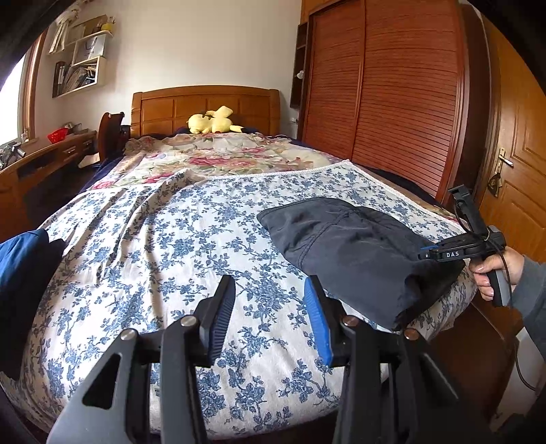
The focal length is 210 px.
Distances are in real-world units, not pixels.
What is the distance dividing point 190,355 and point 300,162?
1.118 metres

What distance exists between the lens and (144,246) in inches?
15.09

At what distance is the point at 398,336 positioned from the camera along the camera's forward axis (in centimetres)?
6.9

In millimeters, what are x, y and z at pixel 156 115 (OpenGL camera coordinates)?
(-1040, 1012, -1494)

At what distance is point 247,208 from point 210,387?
482 mm

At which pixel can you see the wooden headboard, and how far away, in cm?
(205,102), 163.0 cm

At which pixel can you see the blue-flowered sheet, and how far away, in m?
(171, 246), 0.405 m

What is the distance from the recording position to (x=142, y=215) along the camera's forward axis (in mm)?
489

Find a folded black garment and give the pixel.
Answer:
[351, 249]

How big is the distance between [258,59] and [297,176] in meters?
1.675

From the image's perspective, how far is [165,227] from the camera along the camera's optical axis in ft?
1.537

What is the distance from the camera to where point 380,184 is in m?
0.798

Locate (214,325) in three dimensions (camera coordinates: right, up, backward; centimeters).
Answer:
(-2.4, -4.1, -7.9)

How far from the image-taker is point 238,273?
1.188 feet

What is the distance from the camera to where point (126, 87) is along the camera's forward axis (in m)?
1.294

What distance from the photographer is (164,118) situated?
1.538m

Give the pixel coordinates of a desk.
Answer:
(44, 161)

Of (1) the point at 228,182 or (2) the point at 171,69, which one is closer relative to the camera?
(1) the point at 228,182

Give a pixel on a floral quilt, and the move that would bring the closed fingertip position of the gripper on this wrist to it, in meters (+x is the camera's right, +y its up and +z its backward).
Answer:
(218, 154), offset (-0.332, 0.500, -1.125)

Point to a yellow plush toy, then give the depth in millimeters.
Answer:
(213, 121), 1596 millimeters

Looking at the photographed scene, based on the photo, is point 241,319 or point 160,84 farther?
point 160,84

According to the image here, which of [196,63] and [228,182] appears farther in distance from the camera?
[196,63]

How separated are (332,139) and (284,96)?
967 millimetres
